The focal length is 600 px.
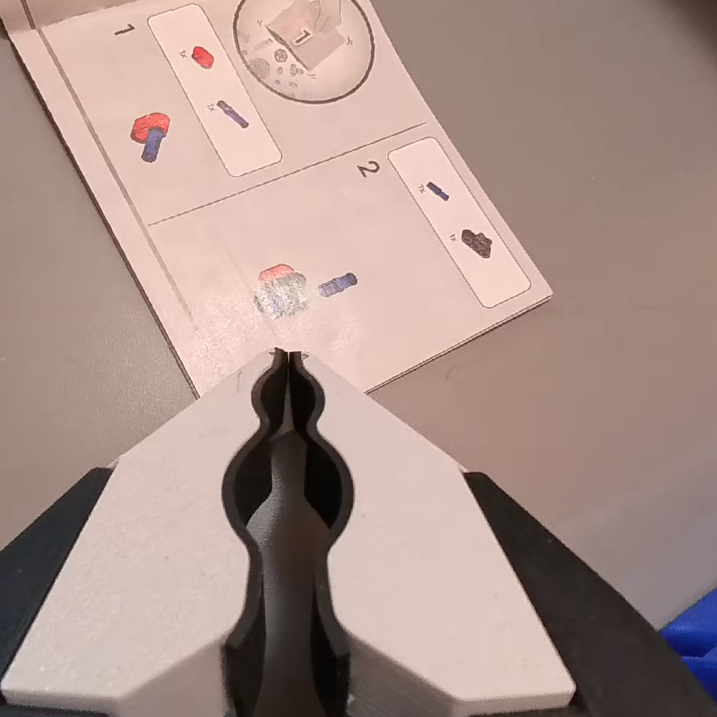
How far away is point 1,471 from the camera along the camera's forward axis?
0.127 meters

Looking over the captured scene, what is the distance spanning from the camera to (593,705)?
2.50 inches

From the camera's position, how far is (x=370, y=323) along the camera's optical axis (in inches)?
6.51

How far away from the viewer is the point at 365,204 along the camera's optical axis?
179mm

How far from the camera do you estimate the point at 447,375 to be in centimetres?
16.6

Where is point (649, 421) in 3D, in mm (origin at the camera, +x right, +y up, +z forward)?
(78, -19, 178)

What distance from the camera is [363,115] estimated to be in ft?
0.621

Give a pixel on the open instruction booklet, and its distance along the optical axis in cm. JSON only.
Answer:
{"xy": [269, 158], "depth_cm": 17.5}

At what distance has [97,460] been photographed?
0.440ft

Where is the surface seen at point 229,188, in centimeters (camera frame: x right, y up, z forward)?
(-3.7, 4.6, 16.9)

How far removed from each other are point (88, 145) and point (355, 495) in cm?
12.9

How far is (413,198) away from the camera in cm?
18.4
